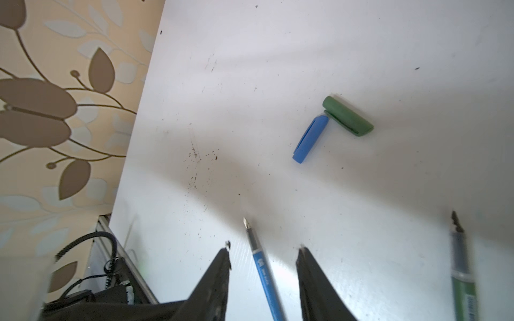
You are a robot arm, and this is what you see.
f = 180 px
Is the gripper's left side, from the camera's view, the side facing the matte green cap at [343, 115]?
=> no
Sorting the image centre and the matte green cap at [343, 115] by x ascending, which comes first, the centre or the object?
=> the centre
